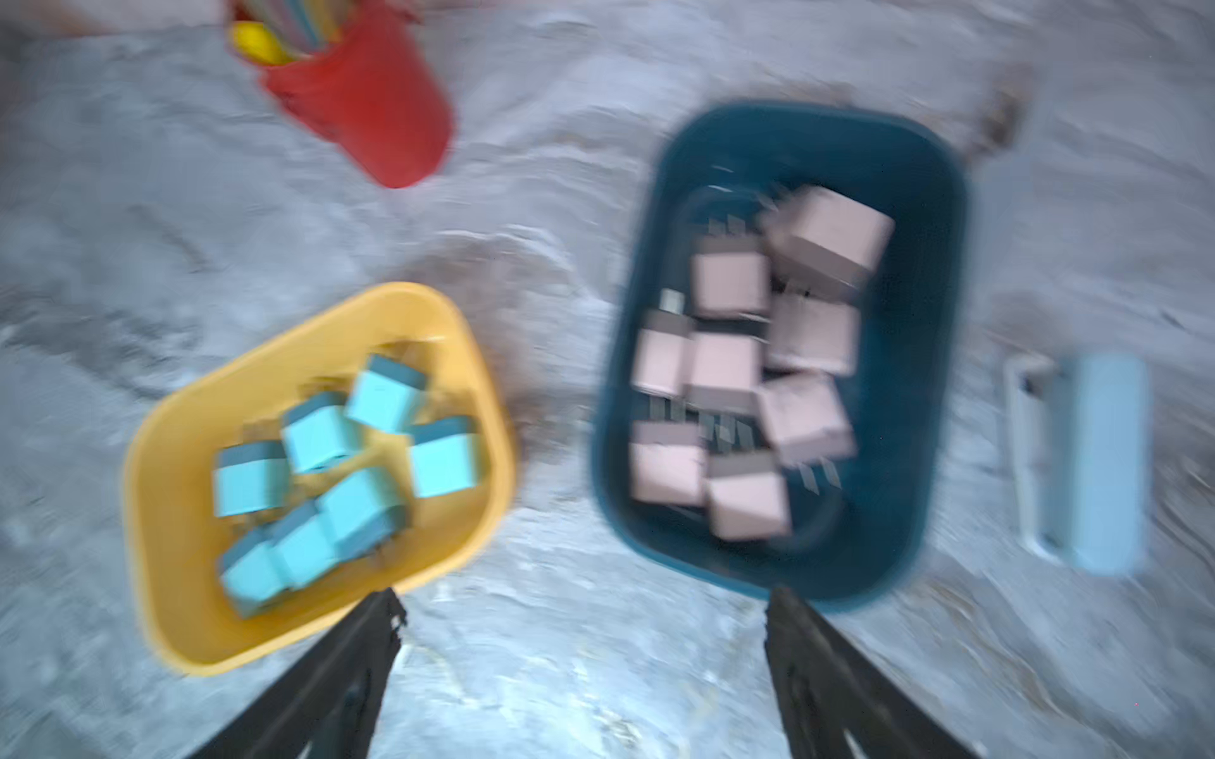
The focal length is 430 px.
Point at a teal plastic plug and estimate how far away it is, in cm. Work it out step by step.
Pixel: (386, 399)
Endpoints: (356, 383), (418, 408)
Size in pixels = √((418 - 356)² + (408 - 383)²) = 67 px
Actual size ≈ 4.4 cm
Distance = focal length × actual size / size in pixels = 430 × 4.4 / 67 = 28.2 cm
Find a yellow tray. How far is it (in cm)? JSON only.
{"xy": [200, 636], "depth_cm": 26.0}
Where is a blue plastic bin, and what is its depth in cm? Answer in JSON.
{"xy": [748, 148], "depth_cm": 26.4}
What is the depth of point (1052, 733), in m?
0.229
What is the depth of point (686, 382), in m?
0.261
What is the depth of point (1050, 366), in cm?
25.6
